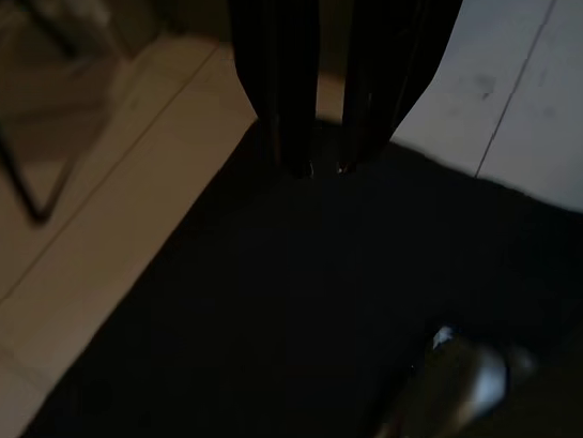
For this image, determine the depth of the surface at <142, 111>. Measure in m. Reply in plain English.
From where the picture was taken, the surface at <142, 111> is about 0.799 m away.
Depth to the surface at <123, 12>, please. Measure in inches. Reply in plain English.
From the lens, the surface at <123, 12> is about 31.7 in away.
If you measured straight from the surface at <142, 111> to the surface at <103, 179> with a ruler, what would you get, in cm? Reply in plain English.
Going straight from the surface at <142, 111> to the surface at <103, 179> covers 14.8 cm.
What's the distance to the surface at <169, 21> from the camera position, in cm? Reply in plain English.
The surface at <169, 21> sits 84.3 cm from the camera.
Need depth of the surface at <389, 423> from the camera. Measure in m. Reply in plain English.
The surface at <389, 423> sits 0.364 m from the camera.
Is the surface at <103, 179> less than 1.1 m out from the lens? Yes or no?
yes
